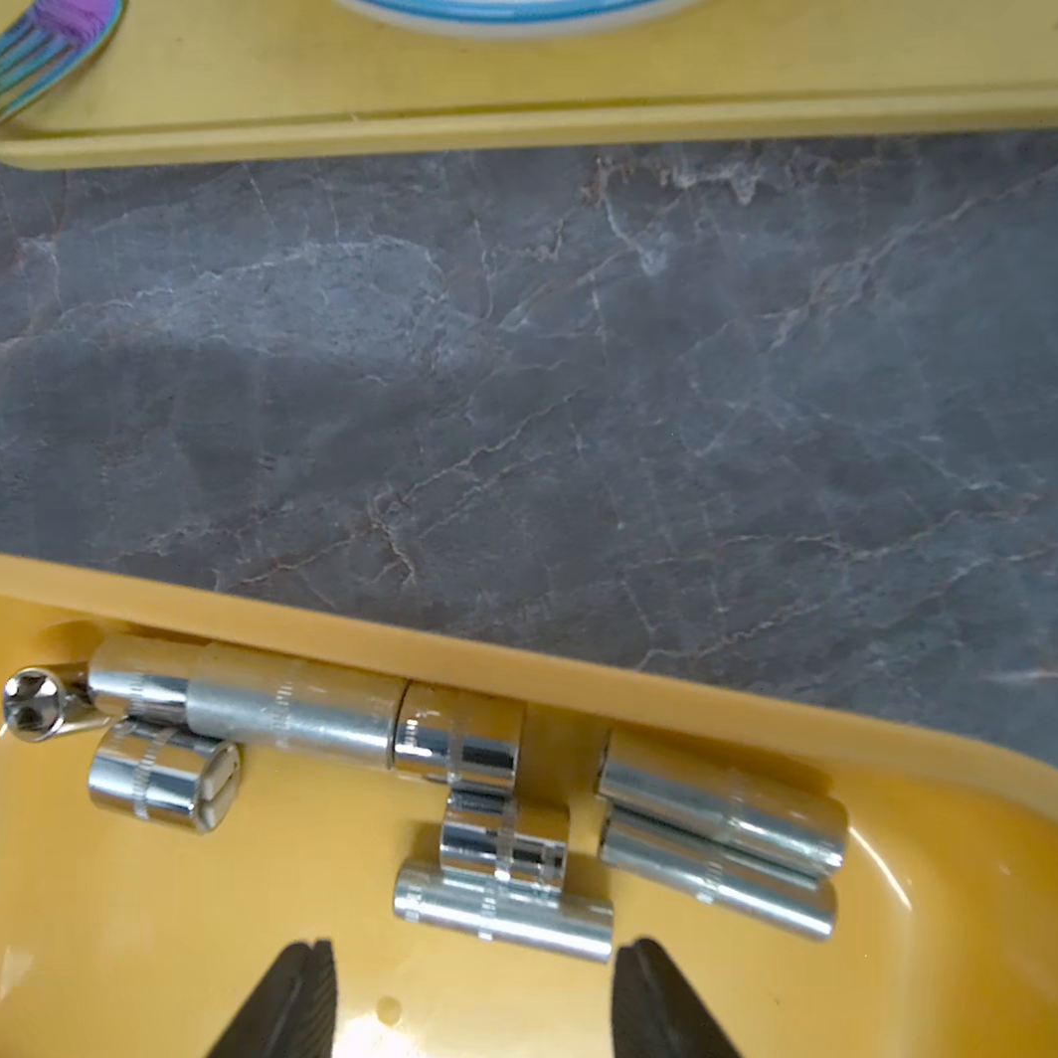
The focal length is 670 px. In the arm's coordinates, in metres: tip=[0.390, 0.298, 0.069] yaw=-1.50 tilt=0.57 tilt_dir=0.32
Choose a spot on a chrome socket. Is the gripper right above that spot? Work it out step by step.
Chrome socket: at (652, 851)
Where the gripper would land: (506, 876)
Error right in the image ≈ 0.029 m
Error up in the image ≈ 0.006 m
Image right, in the arm's axes = (cos(yaw), sin(yaw)) = (cos(-1.50), sin(-1.50)) = (0.071, -0.997)
Image up, in the arm's axes = (-sin(yaw), cos(yaw)) = (0.997, 0.071)
Move = error right * image right + error up * image up = 0.029 * (0.071, -0.997) + 0.006 * (0.997, 0.071) = (0.008, -0.028) m
Goal = tip + move = (0.390, 0.298) + (0.008, -0.028) = (0.398, 0.270) m
Length of the move = sqrt(0.008^2 + (-0.028)^2) = 0.029 m
Lined up (within 0.02 m)? 0.029 >= 0.02, so no
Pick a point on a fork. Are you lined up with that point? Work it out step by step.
Fork: at (29, 43)
Where the gripper would land: (506, 876)
Error right in the image ≈ -0.122 m
Error up in the image ≈ 0.185 m
Image right, in the arm's axes = (cos(yaw), sin(yaw)) = (cos(-1.50), sin(-1.50)) = (0.071, -0.997)
Image up, in the arm's axes = (-sin(yaw), cos(yaw)) = (0.997, 0.071)
Move = error right * image right + error up * image up = -0.122 * (0.071, -0.997) + 0.185 * (0.997, 0.071) = (0.176, 0.135) m
Goal = tip + move = (0.390, 0.298) + (0.176, 0.135) = (0.566, 0.433) m
Length of the move = sqrt(0.176^2 + 0.135^2) = 0.222 m
Lined up (within 0.02 m)? 0.222 >= 0.02, so no
